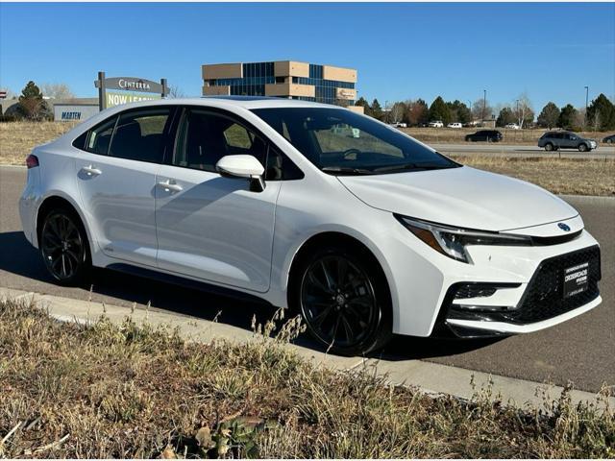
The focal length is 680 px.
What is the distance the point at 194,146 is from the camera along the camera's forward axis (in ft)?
17.5

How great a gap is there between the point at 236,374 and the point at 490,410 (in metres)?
1.31

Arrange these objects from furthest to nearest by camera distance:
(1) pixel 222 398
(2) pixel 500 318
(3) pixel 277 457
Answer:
(2) pixel 500 318
(1) pixel 222 398
(3) pixel 277 457

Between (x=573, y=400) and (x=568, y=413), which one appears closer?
(x=568, y=413)

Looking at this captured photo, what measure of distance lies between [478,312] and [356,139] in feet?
6.12

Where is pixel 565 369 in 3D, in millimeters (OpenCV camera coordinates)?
(1651, 888, 4324)

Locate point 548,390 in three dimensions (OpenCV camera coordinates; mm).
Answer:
(1297, 862, 3643)

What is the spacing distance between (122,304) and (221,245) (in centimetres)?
136

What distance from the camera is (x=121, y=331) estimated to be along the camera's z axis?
4.28 m

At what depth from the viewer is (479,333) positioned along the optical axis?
13.1 ft

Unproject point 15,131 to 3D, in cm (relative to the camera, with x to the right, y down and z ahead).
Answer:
(-1877, -640, 4350)

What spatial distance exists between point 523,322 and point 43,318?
3.22 metres

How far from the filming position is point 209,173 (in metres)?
5.07

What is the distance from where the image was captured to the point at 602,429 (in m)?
2.95

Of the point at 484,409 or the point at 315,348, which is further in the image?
the point at 315,348

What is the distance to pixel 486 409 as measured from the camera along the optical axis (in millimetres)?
3207

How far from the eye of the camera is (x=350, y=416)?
3105 mm

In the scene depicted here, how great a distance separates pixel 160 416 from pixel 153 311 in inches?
96.3

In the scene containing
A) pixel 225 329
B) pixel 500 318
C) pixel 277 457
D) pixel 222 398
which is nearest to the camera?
pixel 277 457

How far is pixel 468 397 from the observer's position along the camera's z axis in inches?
146

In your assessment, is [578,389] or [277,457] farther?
[578,389]

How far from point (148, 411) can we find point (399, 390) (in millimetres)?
1300

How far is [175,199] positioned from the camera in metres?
5.16
